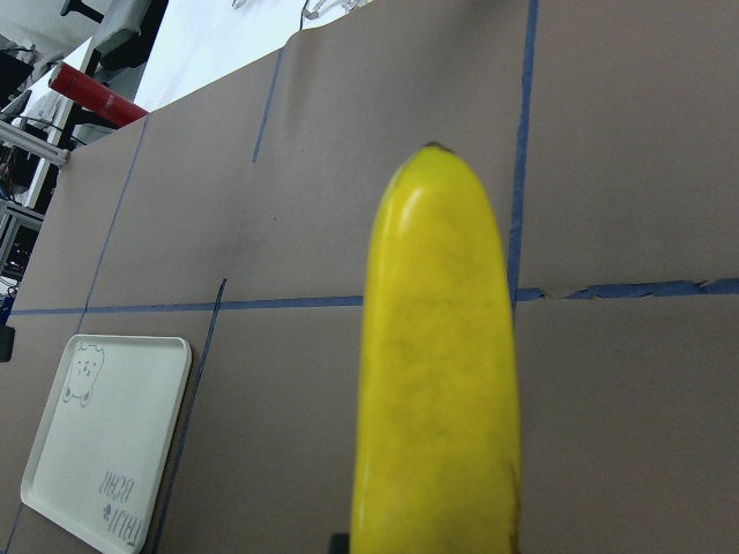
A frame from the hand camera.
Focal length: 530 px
the spot at (409, 92)-the spot at (475, 193) closer to camera = the spot at (475, 193)
depth order the spot at (402, 442) vs the spot at (204, 387) - farther = the spot at (204, 387)
Euclidean distance the spot at (475, 193) to the spot at (402, 442) = 6 cm
distance from the spot at (409, 92) to the spot at (586, 304) = 32 cm
depth at the spot at (152, 458) = 66 cm
depth reading for the spot at (586, 304) = 38 cm
